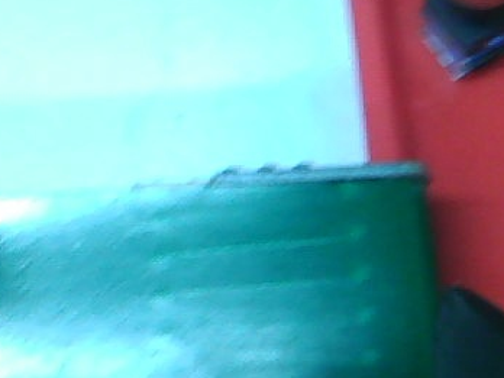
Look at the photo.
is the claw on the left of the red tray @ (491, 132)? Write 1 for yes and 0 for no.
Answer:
1
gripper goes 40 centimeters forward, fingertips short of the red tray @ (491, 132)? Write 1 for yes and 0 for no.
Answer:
0
